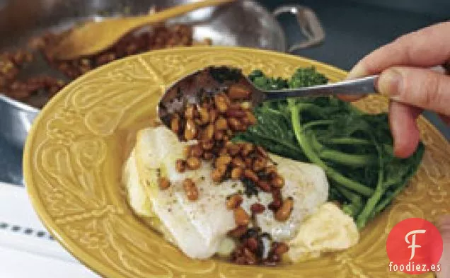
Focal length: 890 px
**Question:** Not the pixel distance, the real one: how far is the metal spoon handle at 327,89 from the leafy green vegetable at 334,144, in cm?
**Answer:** 5.1 cm

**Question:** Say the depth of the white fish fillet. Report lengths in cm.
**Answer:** 55.6 cm

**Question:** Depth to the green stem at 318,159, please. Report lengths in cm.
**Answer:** 60.9 cm

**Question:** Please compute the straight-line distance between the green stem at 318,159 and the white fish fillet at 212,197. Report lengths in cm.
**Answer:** 9.2 cm

